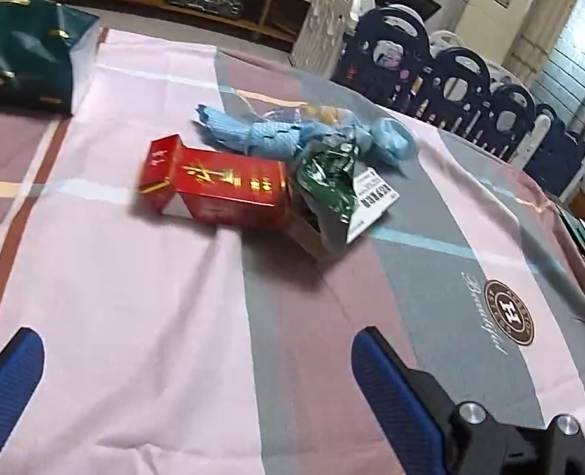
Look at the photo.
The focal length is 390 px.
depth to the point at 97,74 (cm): 34
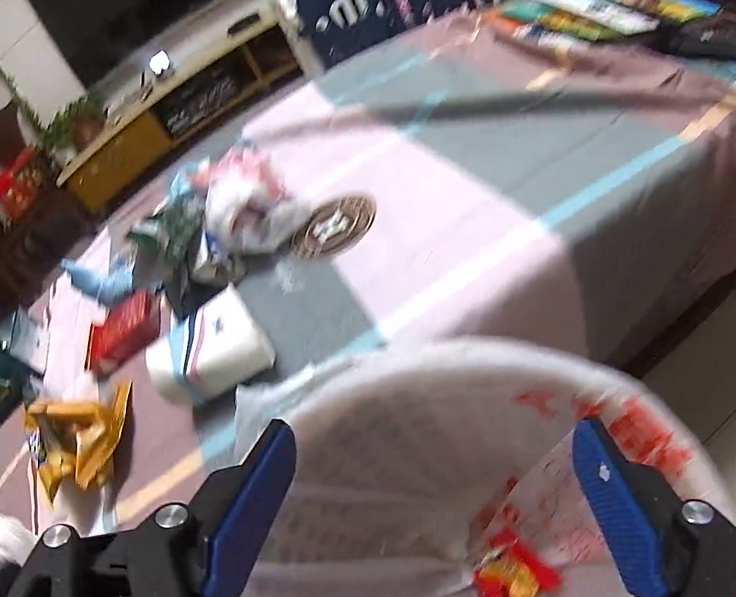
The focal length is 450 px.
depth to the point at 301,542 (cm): 27
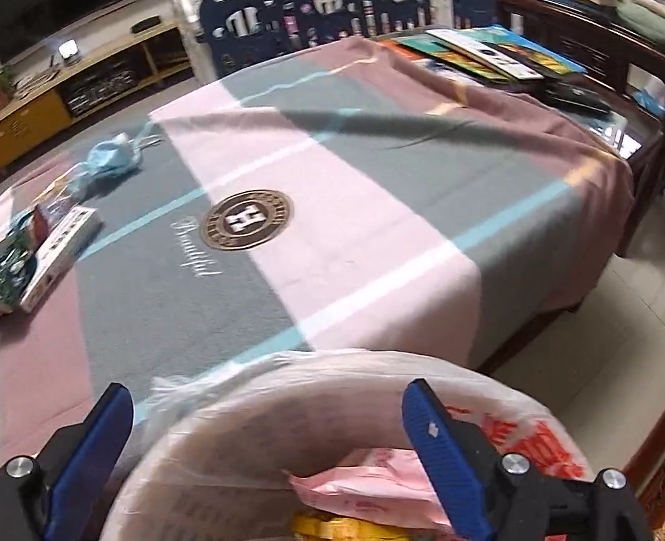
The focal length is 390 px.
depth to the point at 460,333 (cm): 29
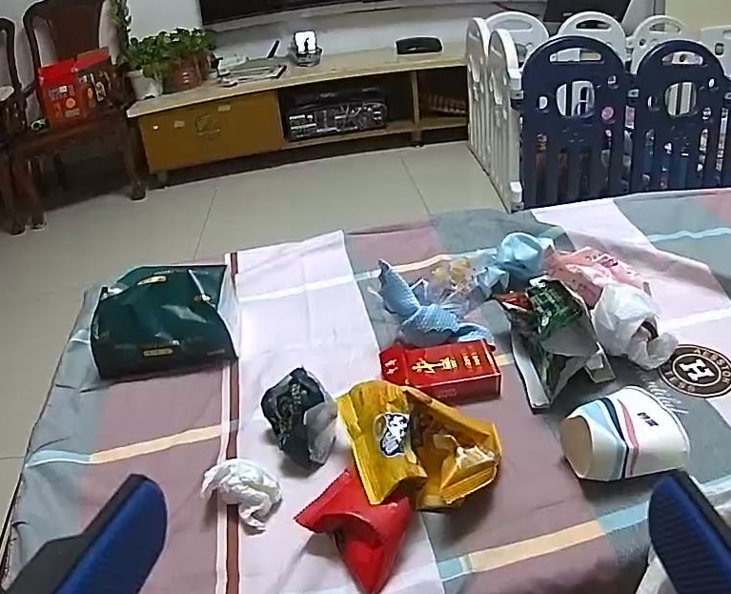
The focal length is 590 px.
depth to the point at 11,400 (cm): 142
